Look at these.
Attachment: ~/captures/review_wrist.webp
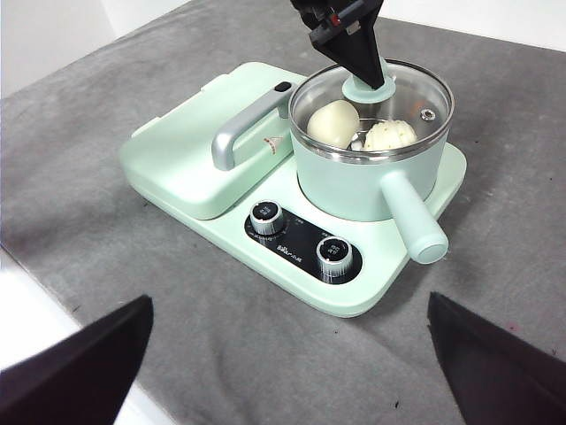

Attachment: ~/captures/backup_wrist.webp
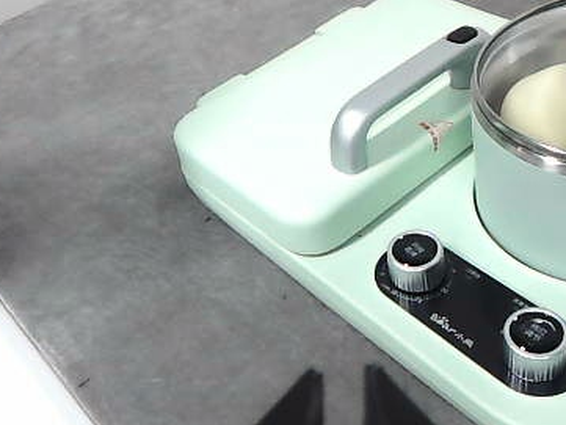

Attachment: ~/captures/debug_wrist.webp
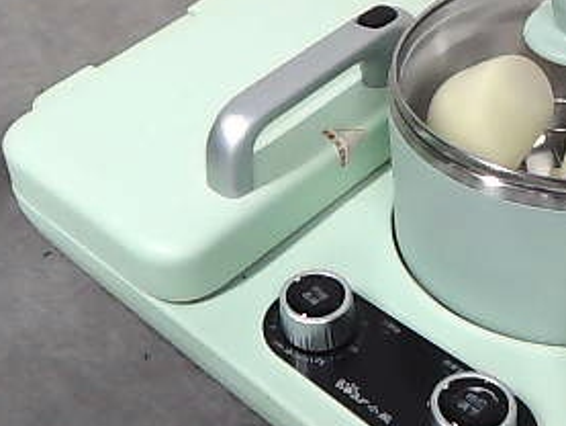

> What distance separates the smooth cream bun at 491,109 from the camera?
I'd estimate 0.423 m.
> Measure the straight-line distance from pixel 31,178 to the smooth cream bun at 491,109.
0.238 m or so.
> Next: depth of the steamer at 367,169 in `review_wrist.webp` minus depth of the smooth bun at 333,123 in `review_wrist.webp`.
Just about -0.066 m.
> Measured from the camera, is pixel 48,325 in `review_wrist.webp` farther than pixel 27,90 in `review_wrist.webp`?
No.
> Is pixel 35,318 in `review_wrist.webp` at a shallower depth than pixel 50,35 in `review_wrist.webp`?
Yes.
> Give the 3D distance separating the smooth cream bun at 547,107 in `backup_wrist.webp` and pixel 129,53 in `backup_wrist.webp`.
Best guess: 0.510 m.
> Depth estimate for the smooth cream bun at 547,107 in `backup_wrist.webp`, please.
Roughly 0.402 m.
